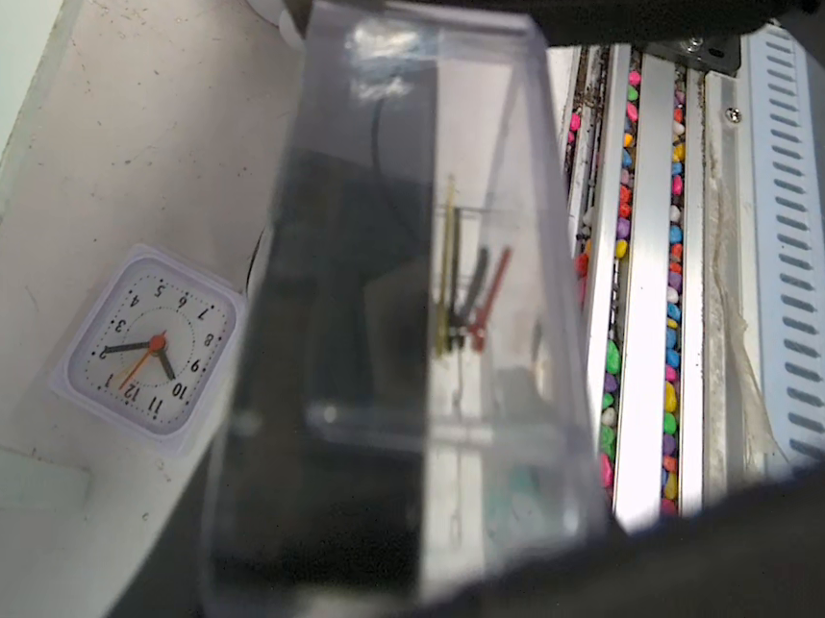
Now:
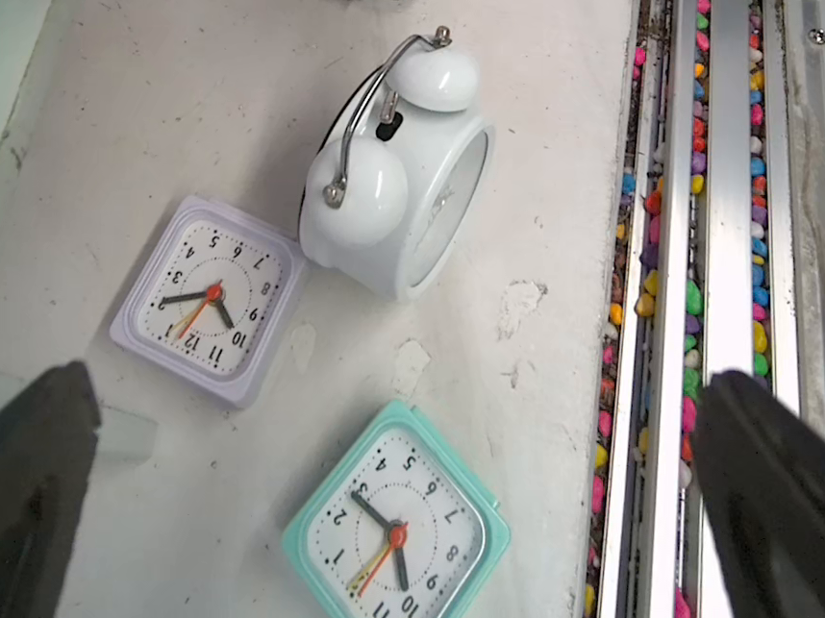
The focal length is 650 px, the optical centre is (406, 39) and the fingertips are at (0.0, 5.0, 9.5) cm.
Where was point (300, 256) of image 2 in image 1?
[246, 308]
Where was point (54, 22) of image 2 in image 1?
[35, 90]
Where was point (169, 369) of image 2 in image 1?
[106, 420]
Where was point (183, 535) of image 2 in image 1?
[109, 590]
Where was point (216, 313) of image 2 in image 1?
[158, 364]
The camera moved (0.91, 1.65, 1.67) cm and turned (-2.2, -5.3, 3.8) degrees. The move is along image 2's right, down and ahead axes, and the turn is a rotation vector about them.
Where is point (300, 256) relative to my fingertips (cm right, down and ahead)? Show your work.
In image 1: (246, 308)
Lens distortion: small, but non-square pixels can throw off triangulation
Estimated depth: about 27.3 cm
Right of the camera: about -4.4 cm
Down from the camera: about 8.5 cm
From the fingertips = (right, down, depth) - fingertips = (-4.4, 8.5, 27.3) - (0.0, 5.0, 9.5) = (-4.4, 3.5, 17.8) cm
Is that point where the fingertips would close? no
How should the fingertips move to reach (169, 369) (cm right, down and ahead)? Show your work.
In image 1: (106, 420)
Lens distortion: small
Without the rotation = (106, 420) rotated by (2.2, 5.3, -3.8) degrees = (205, 391)
Parallax in x = 205 - 169 = 36 px
Pixels from centre = 205 - 406 = -201 px
Depth = (focal length * move right - pixels from centre * move ahead) / parallax = (650 * 0.91 - (-201) * 1.67) / 36 = (591.5 - (-335.67)) / 36 = 927.17 / 36 = 25.8 cm
Right of the camera: about -9.4 cm
Down from the camera: about 12.3 cm
From the fingertips = (right, down, depth) - fingertips = (-9.4, 12.3, 25.8) - (0.0, 5.0, 9.5) = (-9.4, 7.3, 16.3) cm
Is that point where the fingertips would close? no
